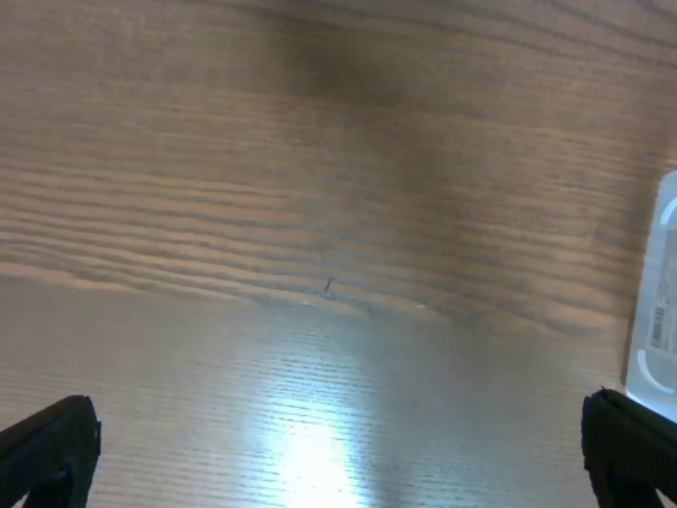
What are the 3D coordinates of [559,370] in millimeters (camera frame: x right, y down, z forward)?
(158, 83, 320)

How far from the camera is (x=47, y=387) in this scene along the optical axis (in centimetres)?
32.7

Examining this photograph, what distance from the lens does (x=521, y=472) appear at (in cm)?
32.4

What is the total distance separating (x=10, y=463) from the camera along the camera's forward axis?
0.07m

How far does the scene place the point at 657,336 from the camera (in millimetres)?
280

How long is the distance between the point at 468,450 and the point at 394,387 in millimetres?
72

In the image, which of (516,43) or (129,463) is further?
(129,463)

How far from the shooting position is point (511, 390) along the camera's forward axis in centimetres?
32.1

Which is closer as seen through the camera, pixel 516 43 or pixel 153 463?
pixel 516 43

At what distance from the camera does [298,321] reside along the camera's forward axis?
321 mm

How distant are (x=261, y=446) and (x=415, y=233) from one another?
7.32 inches

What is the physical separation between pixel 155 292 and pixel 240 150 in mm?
115

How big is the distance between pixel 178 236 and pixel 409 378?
0.621 feet

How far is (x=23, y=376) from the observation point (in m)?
0.33

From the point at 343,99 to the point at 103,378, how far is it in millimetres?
257

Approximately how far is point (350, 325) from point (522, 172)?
0.16 meters

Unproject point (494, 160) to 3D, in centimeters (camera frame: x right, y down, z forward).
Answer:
(10.8, -6.5, 31.2)

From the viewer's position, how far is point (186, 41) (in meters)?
0.31

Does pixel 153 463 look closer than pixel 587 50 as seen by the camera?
No

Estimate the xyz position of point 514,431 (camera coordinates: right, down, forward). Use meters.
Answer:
(0.126, 0.127, 0.323)

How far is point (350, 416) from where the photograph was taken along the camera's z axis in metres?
0.32
